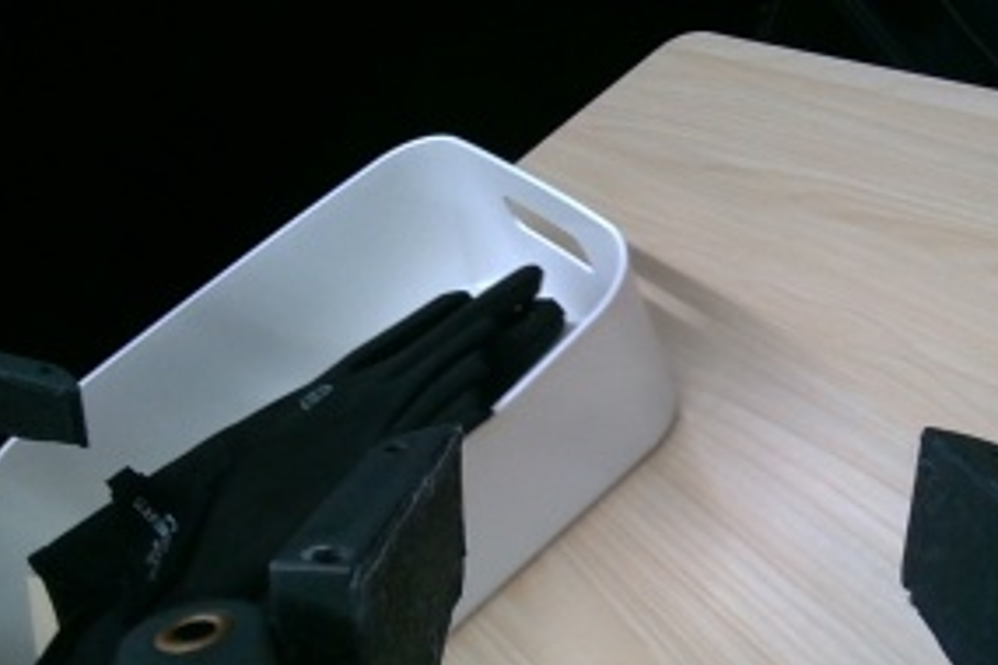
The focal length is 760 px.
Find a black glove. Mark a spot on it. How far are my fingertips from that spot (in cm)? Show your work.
Where the fingertips would meet: at (672, 464), depth ≈ 11.2 cm
Black glove: at (194, 526), depth ≈ 26.2 cm
Ahead = object depth − fingertip depth = 26.2 − 11.2 = 15.0 cm
Right of the fingertips ≈ -15.3 cm
Down from the fingertips ≈ 3.0 cm
Total distance = √(ahead² + right² + down²) = √(15.0² + (-15.3)² + 3.0²) = 21.6 cm
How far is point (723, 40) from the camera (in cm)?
53.6
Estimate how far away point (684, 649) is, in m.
0.28
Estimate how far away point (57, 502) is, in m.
0.36
